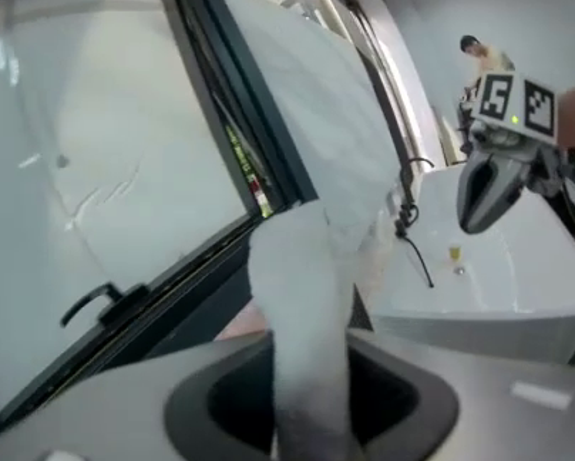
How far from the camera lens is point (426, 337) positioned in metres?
0.51

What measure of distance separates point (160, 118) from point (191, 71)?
0.17 m

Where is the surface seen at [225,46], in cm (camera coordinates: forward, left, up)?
(40.2, 14.9, 43.4)

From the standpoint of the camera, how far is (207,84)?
0.46 metres

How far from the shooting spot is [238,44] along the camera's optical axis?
40.7 centimetres

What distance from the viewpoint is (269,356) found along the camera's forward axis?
9.3 centimetres

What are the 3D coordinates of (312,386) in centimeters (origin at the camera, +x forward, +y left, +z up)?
(8.9, -1.1, -7.4)

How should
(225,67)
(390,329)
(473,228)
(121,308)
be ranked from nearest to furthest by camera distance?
(473,228) < (121,308) < (225,67) < (390,329)

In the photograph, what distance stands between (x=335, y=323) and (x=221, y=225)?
47.2 centimetres

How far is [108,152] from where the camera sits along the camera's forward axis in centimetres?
32.6

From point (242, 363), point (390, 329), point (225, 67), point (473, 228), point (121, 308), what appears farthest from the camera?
point (390, 329)

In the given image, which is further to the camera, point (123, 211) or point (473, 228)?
point (123, 211)

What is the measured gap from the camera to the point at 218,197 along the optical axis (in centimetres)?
52.5

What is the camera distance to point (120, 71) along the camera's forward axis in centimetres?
32.3

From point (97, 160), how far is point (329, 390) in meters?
0.48

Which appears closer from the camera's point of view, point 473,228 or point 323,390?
point 323,390

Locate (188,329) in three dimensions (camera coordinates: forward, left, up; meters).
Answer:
(0.304, 0.154, -0.155)

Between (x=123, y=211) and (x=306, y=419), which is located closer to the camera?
(x=306, y=419)

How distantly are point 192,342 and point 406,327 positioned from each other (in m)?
0.56

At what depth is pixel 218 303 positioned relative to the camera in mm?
350

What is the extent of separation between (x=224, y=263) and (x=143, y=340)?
0.583ft

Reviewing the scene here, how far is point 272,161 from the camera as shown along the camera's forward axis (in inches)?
19.59

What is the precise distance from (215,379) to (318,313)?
0.173ft
